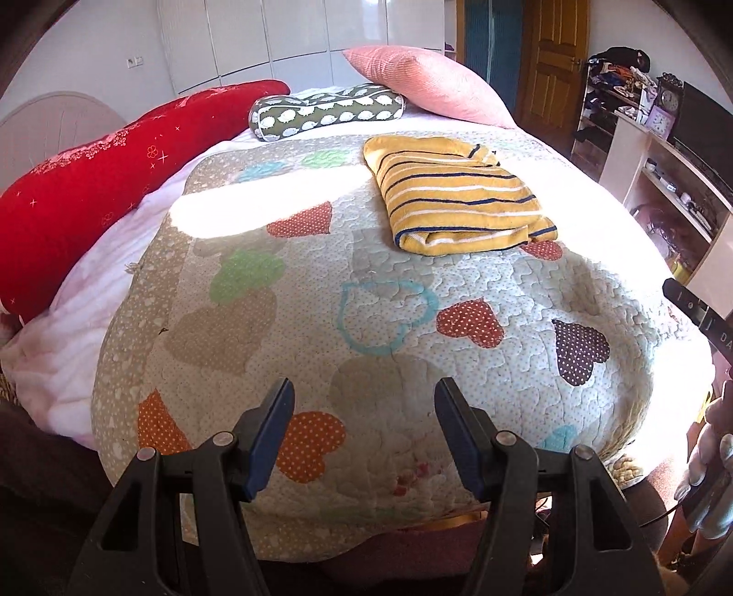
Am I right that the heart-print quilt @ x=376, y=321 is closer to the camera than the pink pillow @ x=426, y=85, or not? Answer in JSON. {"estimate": true}
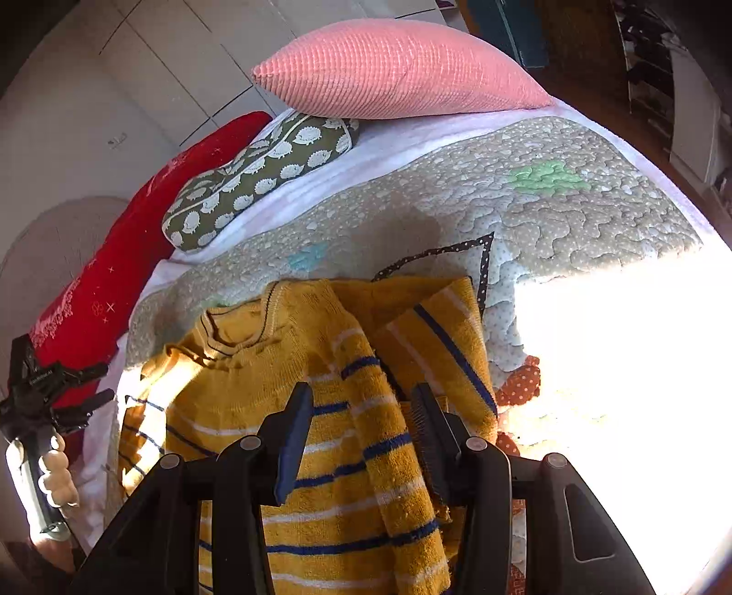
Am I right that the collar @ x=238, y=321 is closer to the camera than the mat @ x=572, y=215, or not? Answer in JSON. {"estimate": false}
